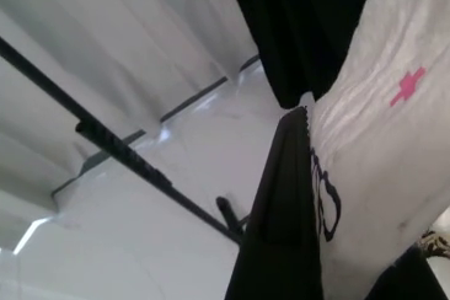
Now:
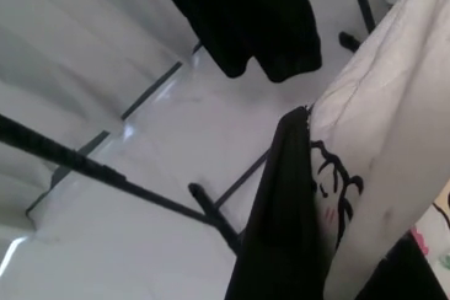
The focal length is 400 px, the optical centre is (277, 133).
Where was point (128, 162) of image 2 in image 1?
[160, 164]
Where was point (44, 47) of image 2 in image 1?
[106, 42]
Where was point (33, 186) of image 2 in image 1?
[64, 170]
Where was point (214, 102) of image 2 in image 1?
[252, 122]
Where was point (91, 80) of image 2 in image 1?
[140, 80]
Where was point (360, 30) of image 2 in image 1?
hidden
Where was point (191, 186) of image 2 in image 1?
[218, 199]
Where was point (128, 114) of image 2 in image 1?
[167, 118]
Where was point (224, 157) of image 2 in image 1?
[254, 178]
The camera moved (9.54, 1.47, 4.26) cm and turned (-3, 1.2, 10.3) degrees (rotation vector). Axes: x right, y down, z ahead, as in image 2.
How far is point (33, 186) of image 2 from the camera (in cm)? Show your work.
In image 1: (64, 170)
Lens distortion: small
Without the rotation = (64, 170) rotated by (3, -1.2, -10.3) degrees = (63, 188)
Disparity in x = 63 - 33 = 30 px
Pixels from centre = 63 - 277 = -214 px
Depth = (focal length * move right - pixels from centre * move ahead) / disparity = (400 * 9.54 - (-214) * 4.26) / 30 = (3816 - (-911.64)) / 30 = 4727.64 / 30 = 157.6 cm
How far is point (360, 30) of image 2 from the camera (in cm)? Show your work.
In image 1: hidden, so can't triangulate
Depth ≈ 136.4 cm
